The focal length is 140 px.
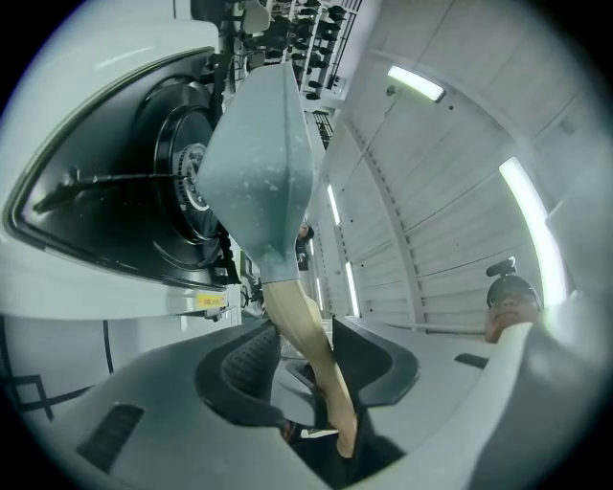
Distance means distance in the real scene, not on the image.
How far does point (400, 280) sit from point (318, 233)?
3.411m

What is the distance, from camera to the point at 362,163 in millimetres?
2642

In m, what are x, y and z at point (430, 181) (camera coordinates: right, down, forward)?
(1.732, -0.922, 1.508)

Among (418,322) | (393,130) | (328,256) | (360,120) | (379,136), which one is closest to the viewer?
(418,322)

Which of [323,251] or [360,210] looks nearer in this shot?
[360,210]

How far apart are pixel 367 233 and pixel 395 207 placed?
35.03 inches

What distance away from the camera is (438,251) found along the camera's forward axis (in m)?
1.512

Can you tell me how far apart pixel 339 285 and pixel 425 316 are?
2650 mm

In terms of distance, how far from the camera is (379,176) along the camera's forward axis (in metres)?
2.424

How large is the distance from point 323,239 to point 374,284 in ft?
7.896

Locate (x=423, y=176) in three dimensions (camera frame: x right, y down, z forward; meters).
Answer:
(1.705, -1.028, 1.594)

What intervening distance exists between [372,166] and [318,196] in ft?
6.681

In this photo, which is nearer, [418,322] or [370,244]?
[418,322]

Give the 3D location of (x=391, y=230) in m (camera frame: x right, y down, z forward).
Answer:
(1.402, -0.293, 2.123)

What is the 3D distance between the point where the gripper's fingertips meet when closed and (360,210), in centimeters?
343.5

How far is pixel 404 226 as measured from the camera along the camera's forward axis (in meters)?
2.055

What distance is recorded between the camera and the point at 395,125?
1825 millimetres

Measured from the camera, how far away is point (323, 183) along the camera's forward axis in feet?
13.792

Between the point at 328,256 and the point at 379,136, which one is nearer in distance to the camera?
the point at 379,136

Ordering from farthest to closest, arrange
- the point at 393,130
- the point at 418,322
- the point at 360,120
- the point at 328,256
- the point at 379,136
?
the point at 328,256 → the point at 360,120 → the point at 379,136 → the point at 393,130 → the point at 418,322

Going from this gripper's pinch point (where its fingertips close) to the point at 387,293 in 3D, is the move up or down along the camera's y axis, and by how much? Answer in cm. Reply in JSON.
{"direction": "down", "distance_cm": 79.9}

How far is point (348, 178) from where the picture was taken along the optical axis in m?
3.387

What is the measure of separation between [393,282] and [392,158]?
2236mm

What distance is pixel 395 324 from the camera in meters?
2.136

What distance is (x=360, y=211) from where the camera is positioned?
10.350 ft

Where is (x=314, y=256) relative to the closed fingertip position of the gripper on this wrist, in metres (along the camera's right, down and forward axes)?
(0.325, 0.233, 4.581)
